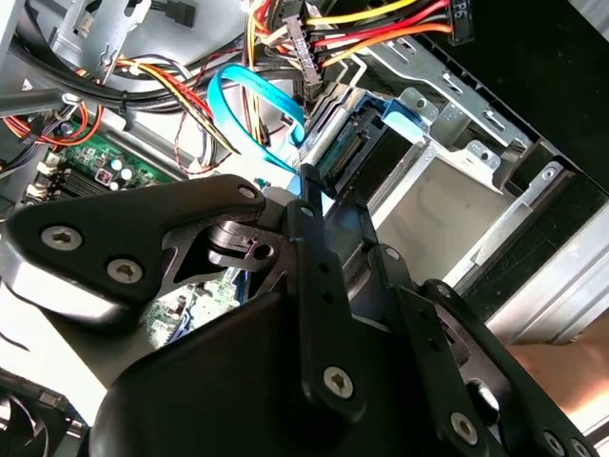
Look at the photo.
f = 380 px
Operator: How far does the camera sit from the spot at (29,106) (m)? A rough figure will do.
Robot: 0.22
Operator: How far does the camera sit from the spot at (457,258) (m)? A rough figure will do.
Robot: 0.17
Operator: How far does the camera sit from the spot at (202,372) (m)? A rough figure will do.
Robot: 0.06
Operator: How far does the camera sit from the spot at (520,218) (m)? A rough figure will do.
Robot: 0.15
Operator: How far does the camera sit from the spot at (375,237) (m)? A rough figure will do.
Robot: 0.13
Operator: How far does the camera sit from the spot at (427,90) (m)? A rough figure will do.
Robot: 0.14
